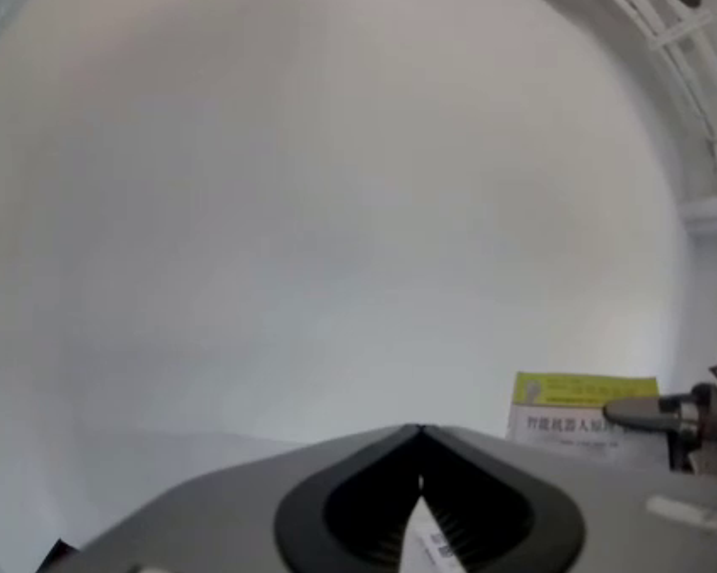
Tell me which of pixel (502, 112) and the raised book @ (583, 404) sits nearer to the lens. the raised book @ (583, 404)
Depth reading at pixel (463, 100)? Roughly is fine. roughly 53 centimetres
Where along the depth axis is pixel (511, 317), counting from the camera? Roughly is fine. roughly 57 centimetres
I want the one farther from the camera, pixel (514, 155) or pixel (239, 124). pixel (514, 155)
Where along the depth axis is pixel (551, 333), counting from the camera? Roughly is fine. roughly 59 centimetres
